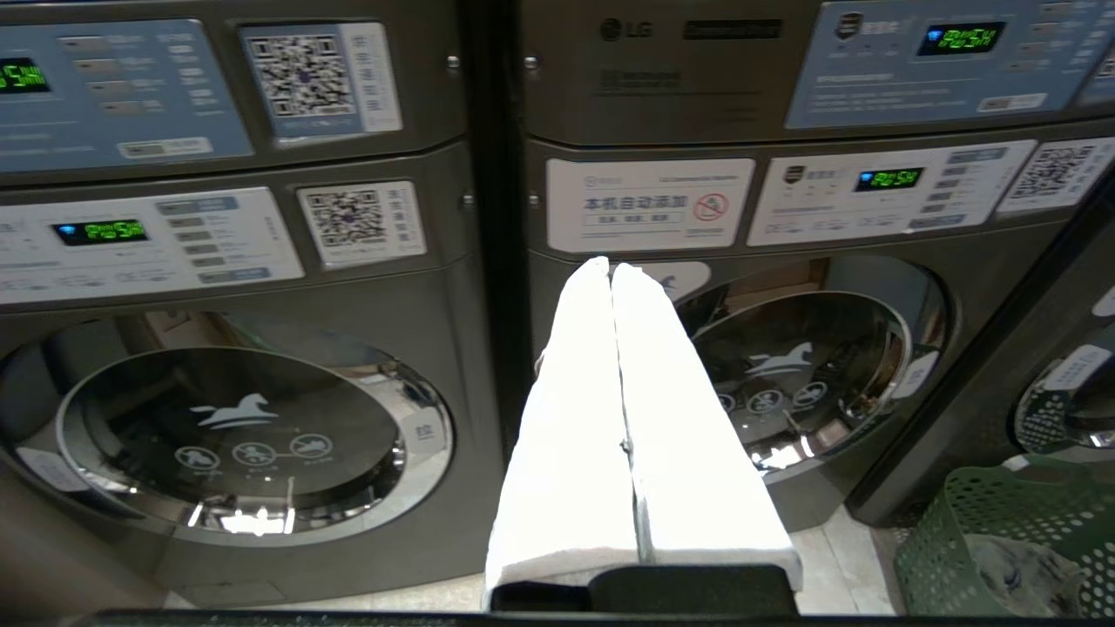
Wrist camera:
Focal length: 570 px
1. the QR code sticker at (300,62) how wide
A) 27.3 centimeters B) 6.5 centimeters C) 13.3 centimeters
B) 6.5 centimeters
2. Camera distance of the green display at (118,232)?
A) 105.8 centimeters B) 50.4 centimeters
B) 50.4 centimeters
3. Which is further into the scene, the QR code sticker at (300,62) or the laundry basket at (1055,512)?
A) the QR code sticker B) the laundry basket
B) the laundry basket
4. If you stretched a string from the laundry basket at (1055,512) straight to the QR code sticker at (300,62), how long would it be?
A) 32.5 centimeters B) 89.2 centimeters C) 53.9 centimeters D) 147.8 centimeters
D) 147.8 centimeters
